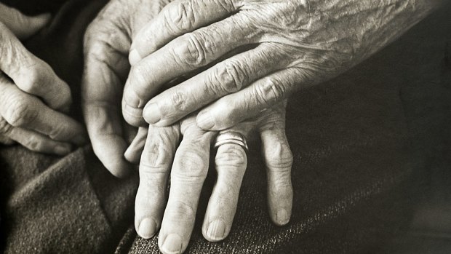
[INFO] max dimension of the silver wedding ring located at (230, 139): 2.0 centimetres
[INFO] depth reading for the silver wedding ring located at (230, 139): 39.7 centimetres
